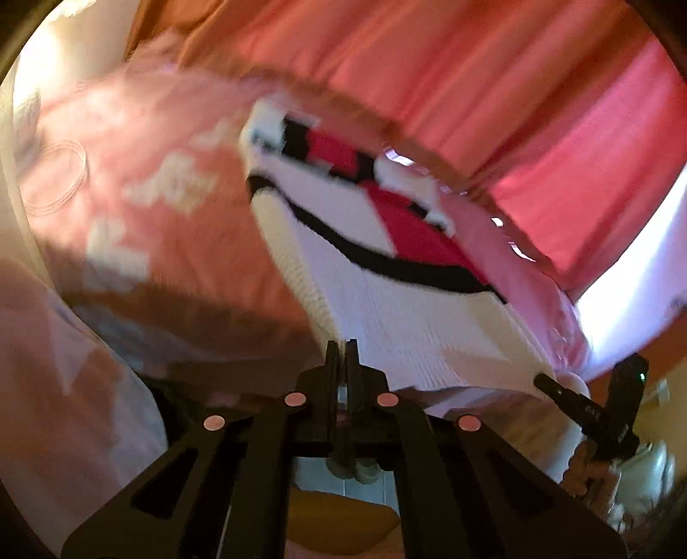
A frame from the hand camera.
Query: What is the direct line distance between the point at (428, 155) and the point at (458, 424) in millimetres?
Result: 793
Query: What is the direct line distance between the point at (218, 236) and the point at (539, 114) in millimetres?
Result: 878
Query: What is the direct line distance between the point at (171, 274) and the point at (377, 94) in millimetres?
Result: 667
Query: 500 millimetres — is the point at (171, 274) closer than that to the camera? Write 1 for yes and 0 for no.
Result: 1
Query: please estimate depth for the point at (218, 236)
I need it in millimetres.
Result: 264
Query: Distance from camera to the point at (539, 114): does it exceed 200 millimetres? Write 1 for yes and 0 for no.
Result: 1
